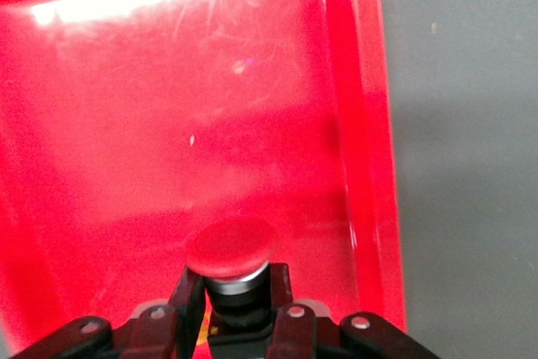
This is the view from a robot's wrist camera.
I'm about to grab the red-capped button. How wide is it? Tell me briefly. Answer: It's about 1.3 inches across.
